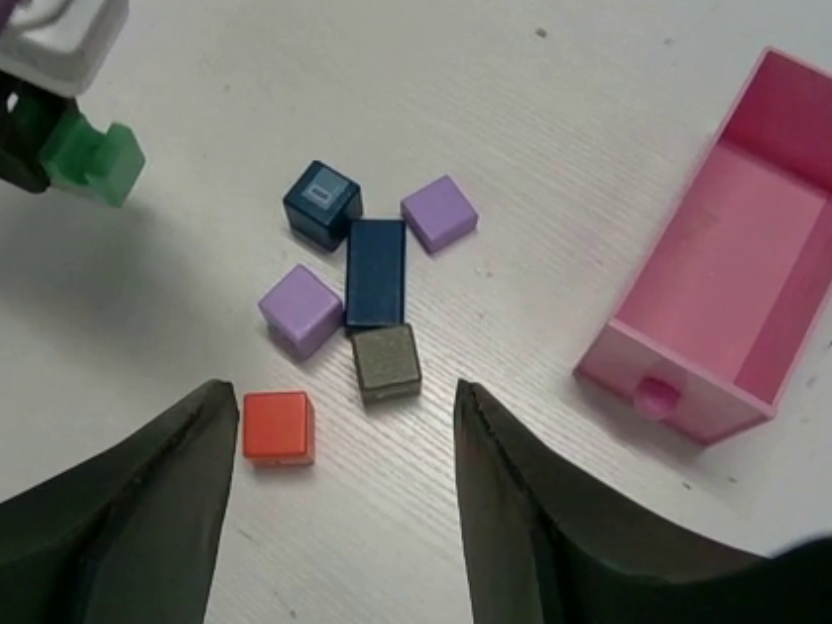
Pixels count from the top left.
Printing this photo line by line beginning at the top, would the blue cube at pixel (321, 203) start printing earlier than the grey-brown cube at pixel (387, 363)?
Yes

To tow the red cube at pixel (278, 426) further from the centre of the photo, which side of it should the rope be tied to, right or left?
Left

